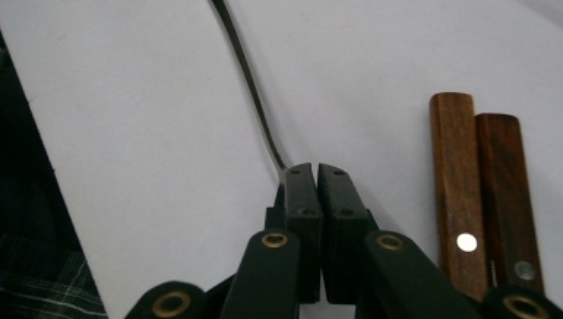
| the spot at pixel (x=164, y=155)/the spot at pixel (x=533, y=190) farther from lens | The spot at pixel (x=164, y=155). |
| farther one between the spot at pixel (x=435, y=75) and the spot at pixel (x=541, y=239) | The spot at pixel (x=435, y=75). |
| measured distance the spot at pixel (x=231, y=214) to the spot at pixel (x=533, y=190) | 117 mm. |
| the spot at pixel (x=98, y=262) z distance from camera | 129 mm. |
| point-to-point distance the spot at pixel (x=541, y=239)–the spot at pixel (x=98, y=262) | 170 mm. |
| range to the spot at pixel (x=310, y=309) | 112 mm. |
